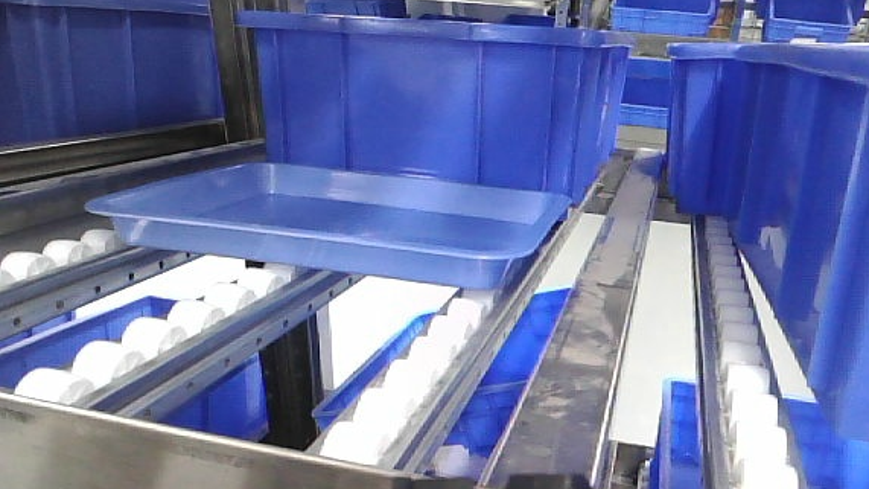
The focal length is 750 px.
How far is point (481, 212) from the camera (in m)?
0.690
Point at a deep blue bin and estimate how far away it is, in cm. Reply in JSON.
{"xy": [440, 95], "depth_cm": 70.6}
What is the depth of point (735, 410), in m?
0.346
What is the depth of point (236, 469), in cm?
27.3
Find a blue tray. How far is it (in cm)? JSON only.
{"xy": [327, 217], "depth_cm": 67.5}
